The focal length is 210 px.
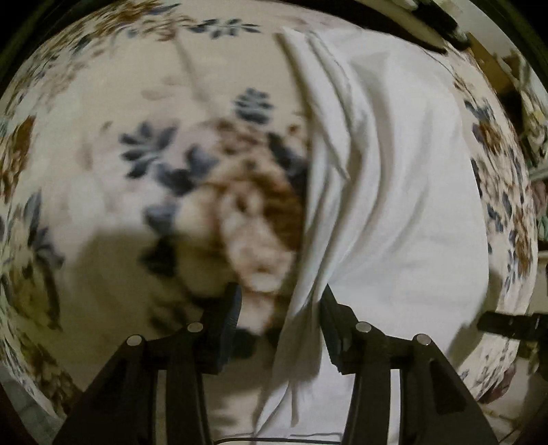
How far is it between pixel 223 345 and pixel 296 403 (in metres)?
0.088

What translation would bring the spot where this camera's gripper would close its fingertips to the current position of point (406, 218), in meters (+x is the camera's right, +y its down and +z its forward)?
(0.096, -0.045, 0.000)

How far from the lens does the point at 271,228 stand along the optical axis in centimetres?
12.2

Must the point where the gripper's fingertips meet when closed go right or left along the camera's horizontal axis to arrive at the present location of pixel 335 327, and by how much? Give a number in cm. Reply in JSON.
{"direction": "right", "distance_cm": 2.7}

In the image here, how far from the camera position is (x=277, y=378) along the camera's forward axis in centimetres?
10.9

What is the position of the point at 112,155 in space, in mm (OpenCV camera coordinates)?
(-116, -55, 109)

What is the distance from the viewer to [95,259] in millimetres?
100

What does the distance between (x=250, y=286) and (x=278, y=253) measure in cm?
2.5

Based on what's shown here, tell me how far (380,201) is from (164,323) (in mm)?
156

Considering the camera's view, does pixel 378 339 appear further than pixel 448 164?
No

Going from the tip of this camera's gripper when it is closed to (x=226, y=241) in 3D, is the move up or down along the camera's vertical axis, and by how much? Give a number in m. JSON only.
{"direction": "up", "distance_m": 0.030}

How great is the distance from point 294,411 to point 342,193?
0.156 m

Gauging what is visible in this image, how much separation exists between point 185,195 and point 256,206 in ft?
0.144

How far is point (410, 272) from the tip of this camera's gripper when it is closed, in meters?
0.103

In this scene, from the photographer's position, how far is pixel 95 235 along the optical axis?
102 millimetres

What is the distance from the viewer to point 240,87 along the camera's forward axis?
13.0 centimetres

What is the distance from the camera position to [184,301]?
0.357 feet

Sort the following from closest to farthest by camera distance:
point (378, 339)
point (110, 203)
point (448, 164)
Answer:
point (378, 339) < point (110, 203) < point (448, 164)

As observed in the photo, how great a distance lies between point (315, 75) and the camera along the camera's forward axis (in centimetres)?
13.4

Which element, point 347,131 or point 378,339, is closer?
point 378,339

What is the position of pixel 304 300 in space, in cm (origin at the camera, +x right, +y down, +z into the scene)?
(1.7, 3.8, 11.1)

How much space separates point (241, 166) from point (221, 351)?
10.2cm

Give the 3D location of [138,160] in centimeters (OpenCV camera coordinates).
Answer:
(-9.2, -4.9, 11.4)

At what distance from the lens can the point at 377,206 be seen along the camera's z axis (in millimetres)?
124

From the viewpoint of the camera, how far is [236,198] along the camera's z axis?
12.1cm

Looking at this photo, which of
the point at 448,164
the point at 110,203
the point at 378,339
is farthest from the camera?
the point at 448,164

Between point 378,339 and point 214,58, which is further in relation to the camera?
point 214,58
